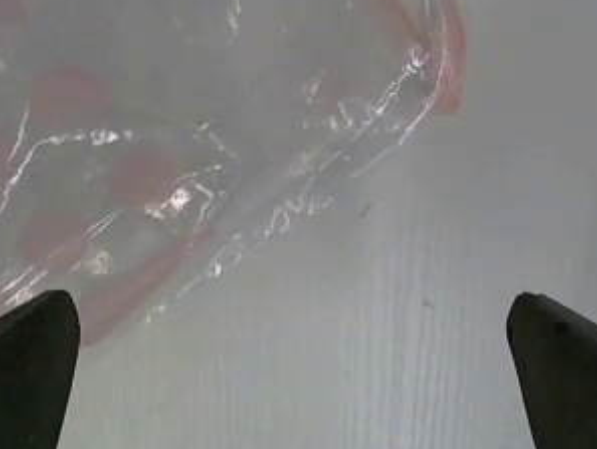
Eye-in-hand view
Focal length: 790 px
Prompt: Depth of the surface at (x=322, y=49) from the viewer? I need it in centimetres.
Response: ~34.6 centimetres

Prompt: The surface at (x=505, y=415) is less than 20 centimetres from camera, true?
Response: no

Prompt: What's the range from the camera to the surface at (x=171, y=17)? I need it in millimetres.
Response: ~346 millimetres

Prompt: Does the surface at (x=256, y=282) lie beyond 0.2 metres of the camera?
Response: yes

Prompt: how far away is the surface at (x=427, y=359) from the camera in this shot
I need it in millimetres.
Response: ~355 millimetres

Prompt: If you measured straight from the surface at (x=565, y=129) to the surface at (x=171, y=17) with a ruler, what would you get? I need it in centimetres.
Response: ~18.2 centimetres

